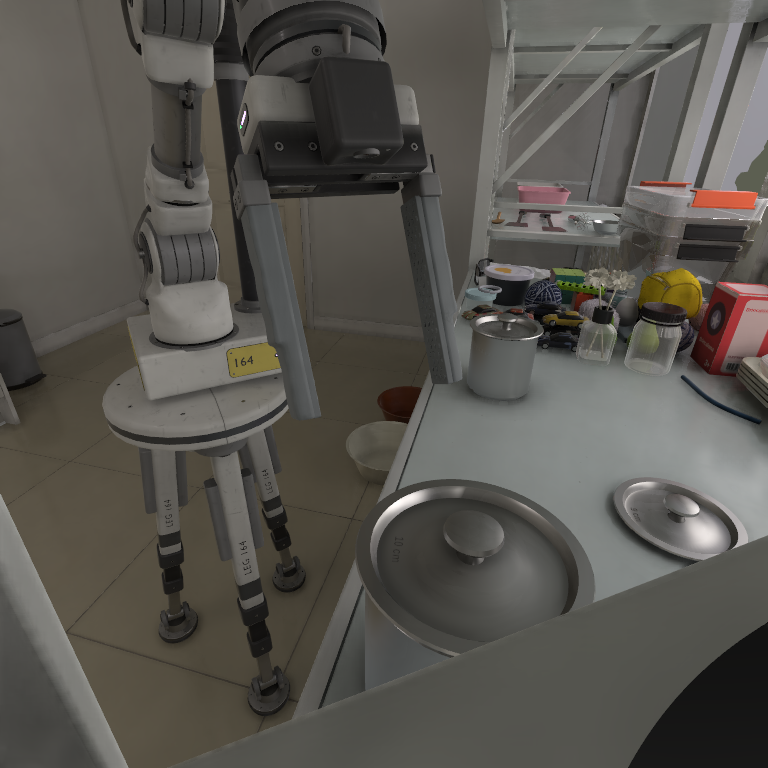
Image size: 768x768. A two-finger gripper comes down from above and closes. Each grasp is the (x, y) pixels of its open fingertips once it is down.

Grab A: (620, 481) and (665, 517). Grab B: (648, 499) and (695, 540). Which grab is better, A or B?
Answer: B

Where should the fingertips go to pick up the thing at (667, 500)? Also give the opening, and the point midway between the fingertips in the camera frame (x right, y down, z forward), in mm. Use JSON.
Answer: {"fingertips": [[645, 503], [709, 531]], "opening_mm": 46, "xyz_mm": [234, 107, 366]}

